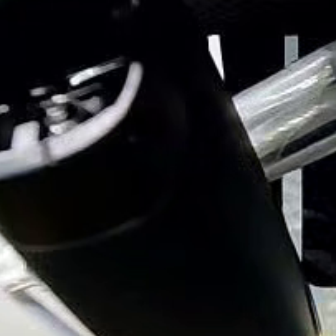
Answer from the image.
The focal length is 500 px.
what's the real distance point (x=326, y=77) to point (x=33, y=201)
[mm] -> Approx. 54 millimeters
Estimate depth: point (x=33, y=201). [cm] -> Approx. 6 centimeters
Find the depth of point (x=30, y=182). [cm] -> Approx. 6 centimeters
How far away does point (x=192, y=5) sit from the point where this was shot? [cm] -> Approx. 6 centimeters
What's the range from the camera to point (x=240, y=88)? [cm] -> Approx. 11 centimeters
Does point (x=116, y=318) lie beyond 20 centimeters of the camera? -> No
